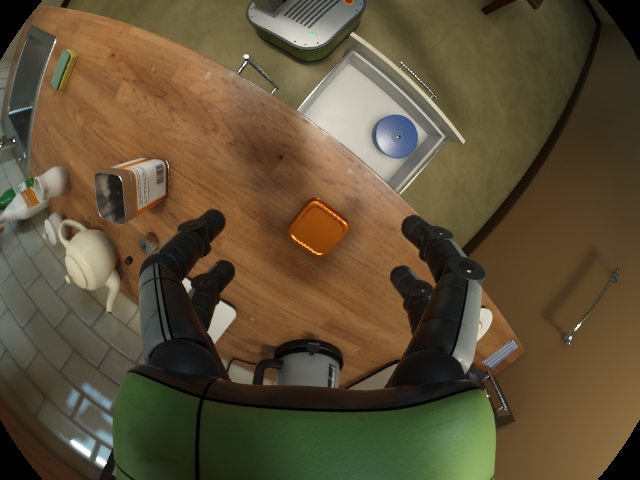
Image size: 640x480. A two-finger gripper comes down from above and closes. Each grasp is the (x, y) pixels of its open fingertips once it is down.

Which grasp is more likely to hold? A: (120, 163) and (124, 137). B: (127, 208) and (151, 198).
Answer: B

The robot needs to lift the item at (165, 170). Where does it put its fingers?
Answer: [[118, 179], [119, 154]]

